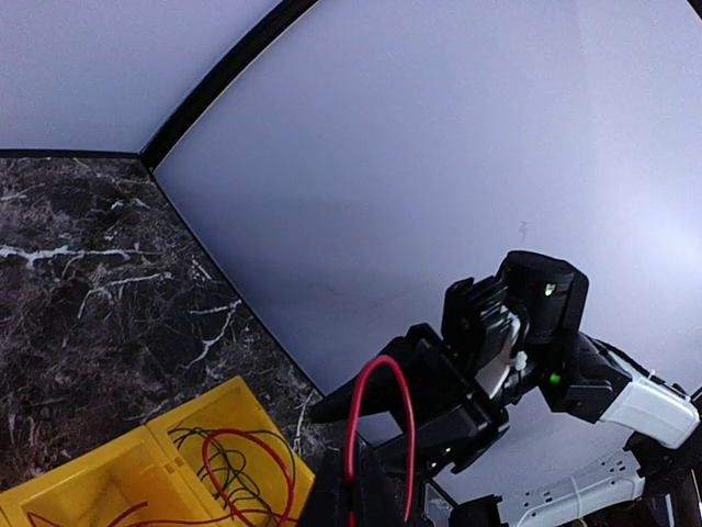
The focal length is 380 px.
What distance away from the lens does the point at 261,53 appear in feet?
1.84

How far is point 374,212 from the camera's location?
1.873 ft

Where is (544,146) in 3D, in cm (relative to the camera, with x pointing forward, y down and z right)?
(48.8, -17.6, 30.3)

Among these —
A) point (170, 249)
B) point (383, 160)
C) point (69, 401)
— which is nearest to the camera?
point (69, 401)

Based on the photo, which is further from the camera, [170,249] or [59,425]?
[170,249]

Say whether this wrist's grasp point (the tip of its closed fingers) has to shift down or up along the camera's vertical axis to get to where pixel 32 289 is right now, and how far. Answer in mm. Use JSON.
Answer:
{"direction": "up", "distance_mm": 31}

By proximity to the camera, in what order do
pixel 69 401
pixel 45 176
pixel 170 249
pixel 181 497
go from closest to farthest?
pixel 181 497
pixel 69 401
pixel 45 176
pixel 170 249

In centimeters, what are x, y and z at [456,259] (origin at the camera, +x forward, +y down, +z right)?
(55.4, -0.8, 17.4)

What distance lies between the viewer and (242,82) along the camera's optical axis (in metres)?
0.58

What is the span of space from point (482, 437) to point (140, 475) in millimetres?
234

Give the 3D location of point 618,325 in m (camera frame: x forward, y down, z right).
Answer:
(0.505, 0.101, 0.459)

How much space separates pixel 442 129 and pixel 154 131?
486 millimetres

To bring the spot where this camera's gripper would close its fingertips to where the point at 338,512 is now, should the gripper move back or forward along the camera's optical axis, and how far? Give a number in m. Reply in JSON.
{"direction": "back", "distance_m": 0.027}

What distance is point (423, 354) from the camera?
241mm

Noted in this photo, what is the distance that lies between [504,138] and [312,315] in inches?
16.40

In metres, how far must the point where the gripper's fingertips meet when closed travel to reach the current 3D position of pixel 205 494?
0.19

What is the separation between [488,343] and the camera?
18.3 centimetres

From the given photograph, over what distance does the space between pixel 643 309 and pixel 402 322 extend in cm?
42.3

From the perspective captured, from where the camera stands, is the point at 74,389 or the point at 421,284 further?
the point at 421,284

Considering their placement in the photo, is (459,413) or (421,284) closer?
(459,413)

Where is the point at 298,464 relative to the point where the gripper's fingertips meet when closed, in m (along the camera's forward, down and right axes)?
(0.216, 0.128, -0.042)

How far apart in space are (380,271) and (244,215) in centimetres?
24.8

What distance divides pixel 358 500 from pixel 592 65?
64.3 cm

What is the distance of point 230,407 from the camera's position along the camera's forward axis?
1.051ft

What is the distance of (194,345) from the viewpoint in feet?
1.36

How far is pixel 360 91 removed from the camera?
0.54m

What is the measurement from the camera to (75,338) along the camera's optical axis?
283 millimetres
